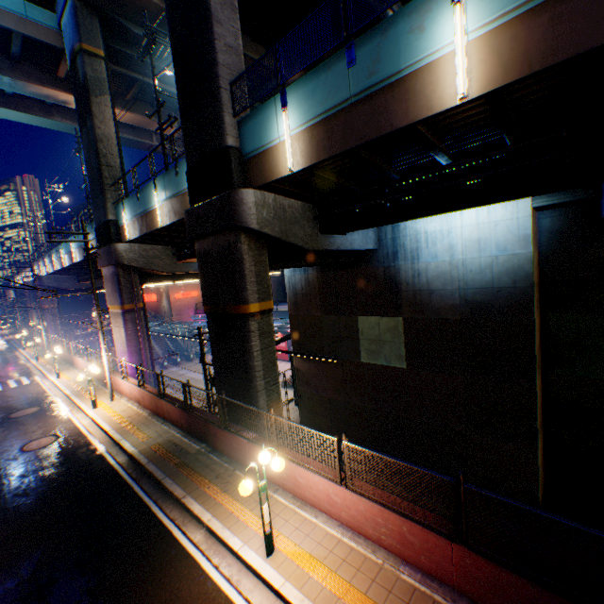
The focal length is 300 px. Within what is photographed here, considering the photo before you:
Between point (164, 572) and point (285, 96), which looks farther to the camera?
point (285, 96)

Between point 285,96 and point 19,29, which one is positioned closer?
point 285,96

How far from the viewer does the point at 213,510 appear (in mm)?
8133

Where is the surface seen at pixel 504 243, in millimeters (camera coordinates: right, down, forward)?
(9102, -2652, 13578)

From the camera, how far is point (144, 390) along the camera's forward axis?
15.2 meters

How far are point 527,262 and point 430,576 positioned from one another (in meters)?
12.5

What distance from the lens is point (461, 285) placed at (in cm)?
1502

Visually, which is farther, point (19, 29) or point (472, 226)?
point (19, 29)

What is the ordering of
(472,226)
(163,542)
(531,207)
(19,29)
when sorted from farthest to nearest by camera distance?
1. (19,29)
2. (472,226)
3. (531,207)
4. (163,542)

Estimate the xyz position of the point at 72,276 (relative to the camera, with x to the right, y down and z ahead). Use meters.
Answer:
(-33.60, -3.79, 44.16)

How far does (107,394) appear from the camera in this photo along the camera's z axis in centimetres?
1825

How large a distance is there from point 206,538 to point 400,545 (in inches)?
184

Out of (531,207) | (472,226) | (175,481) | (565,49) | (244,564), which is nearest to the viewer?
(565,49)

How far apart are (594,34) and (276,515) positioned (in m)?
11.7

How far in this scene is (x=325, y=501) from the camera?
7531 millimetres

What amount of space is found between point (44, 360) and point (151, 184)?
25192 mm

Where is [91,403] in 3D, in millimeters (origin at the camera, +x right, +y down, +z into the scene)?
(-11830, 5690, 16938)

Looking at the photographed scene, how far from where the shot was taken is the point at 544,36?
544 centimetres

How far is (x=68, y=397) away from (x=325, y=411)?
662 inches

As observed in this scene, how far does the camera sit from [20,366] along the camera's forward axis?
29219 millimetres

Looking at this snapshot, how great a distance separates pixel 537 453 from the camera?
549 inches

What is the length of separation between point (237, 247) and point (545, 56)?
9.24 meters

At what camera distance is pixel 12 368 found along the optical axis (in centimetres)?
2873
